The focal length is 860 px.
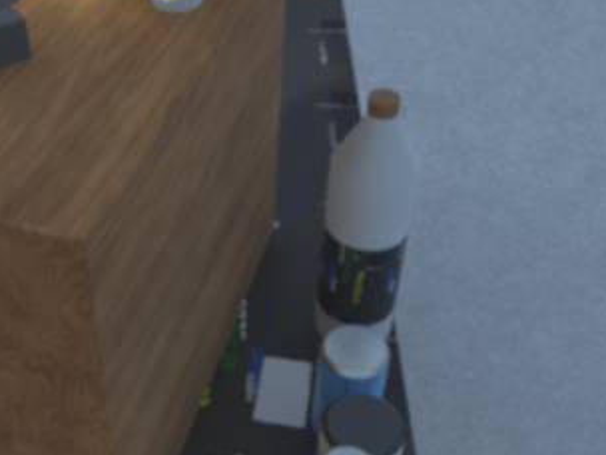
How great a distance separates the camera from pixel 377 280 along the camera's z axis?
92.2cm

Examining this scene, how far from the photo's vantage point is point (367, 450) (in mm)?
766

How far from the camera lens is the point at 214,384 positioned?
942 millimetres

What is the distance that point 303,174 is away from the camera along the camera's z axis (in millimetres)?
1227

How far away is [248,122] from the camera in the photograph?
86.9cm

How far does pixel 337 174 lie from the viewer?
853mm

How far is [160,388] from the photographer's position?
0.751 meters

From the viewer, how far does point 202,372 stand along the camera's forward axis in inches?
35.43

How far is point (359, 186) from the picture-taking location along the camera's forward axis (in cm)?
84.0
